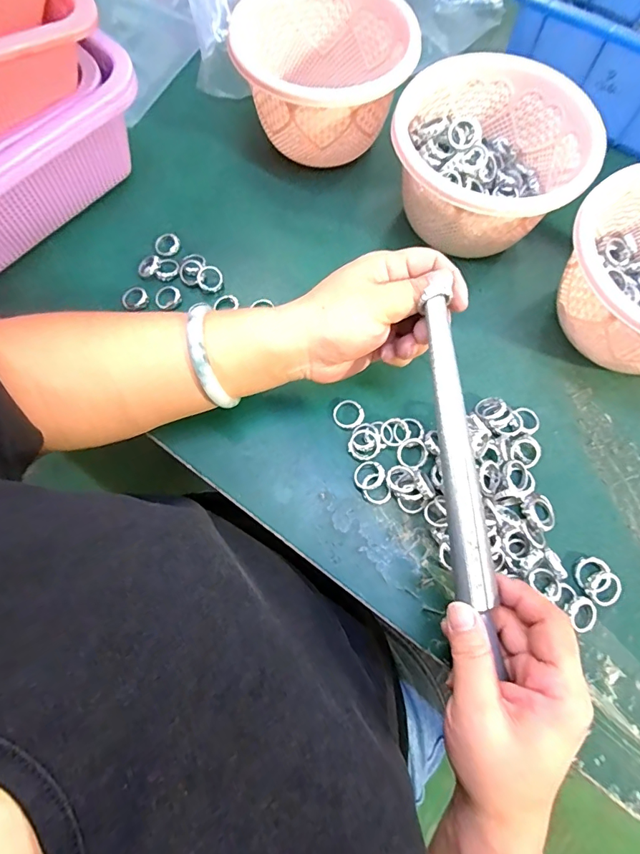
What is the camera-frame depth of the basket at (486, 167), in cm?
36.1
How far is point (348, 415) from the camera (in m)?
0.33
